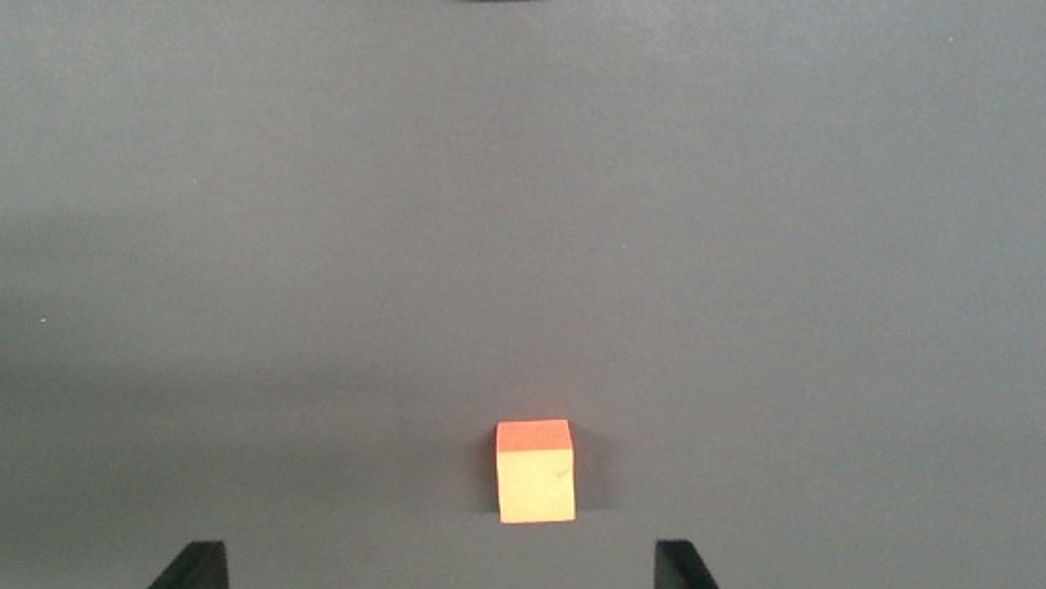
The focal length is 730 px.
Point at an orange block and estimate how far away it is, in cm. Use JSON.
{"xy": [535, 452], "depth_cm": 57.4}
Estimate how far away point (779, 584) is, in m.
0.656
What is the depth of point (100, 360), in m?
0.633
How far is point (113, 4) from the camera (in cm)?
56.5
